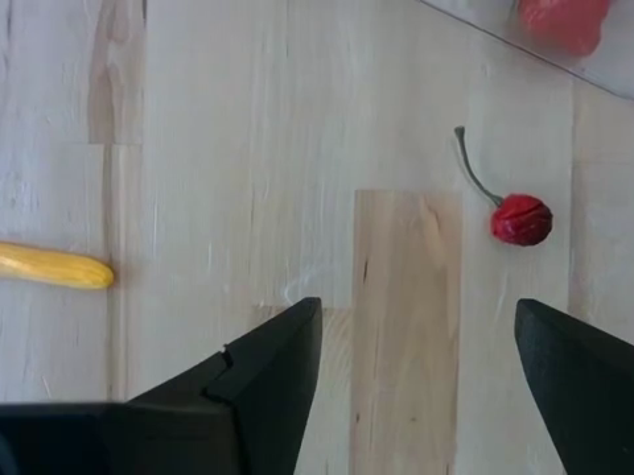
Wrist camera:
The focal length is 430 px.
Operator: Along the gripper frame's vertical axis, how far is the thin stem from where the gripper points, in inches? Return JSON. Positive means down.
Robot: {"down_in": -0.6}
Operator: How far should I advance the hand so its fingertips are level with the thin stem, in inches? Return JSON.
Robot: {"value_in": 2.7}
Operator: Forward gap along the tool axis between gripper tips and the yellow stick, in inches? Return JSON.
Robot: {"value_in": 2.2}
